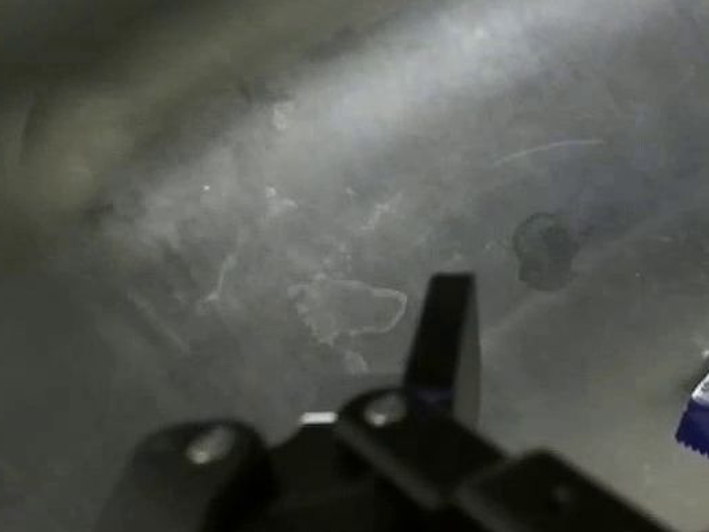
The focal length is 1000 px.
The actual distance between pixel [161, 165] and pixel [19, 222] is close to 4.0 cm.
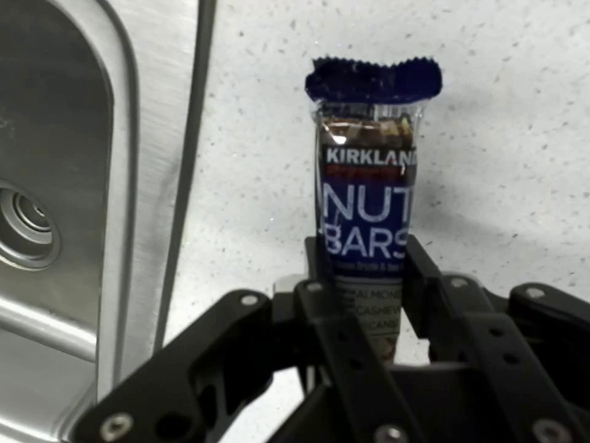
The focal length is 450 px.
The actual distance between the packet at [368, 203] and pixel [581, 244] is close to 12.9 cm.
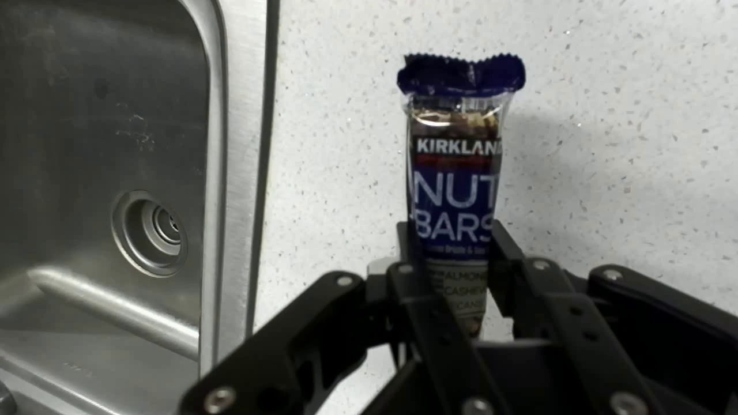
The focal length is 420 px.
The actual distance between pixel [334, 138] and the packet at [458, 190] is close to 11.9 cm.
